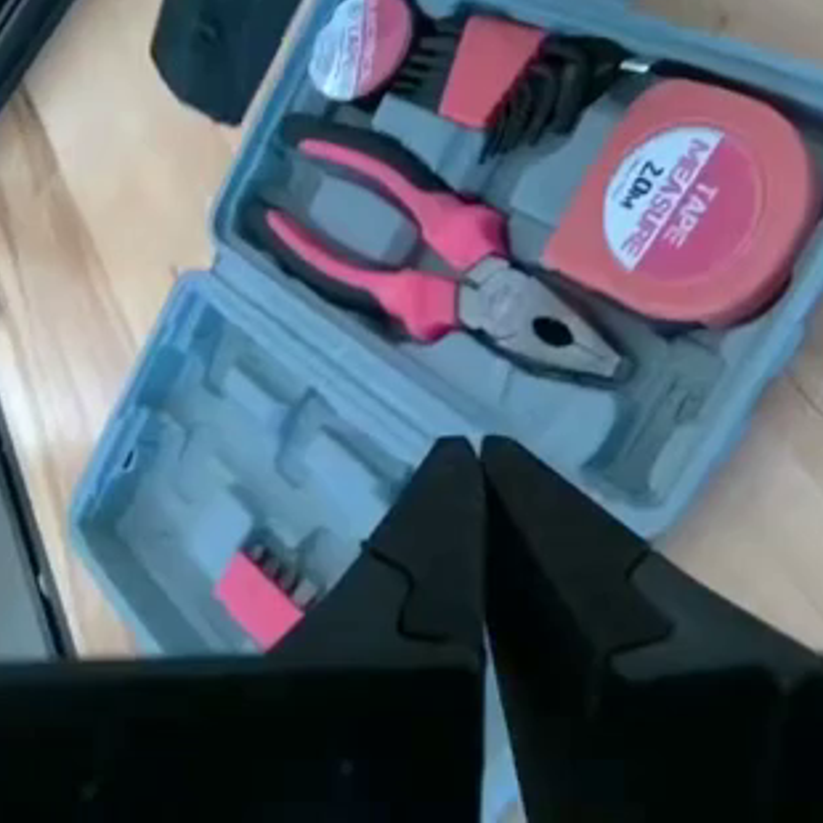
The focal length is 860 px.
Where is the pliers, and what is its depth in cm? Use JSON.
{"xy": [497, 303], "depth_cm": 24.8}
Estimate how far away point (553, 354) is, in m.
0.23
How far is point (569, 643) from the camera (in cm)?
7.0
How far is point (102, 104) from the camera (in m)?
0.42
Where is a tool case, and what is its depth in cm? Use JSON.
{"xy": [285, 410], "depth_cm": 30.4}
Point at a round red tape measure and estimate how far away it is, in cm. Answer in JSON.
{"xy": [691, 213], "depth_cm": 21.4}
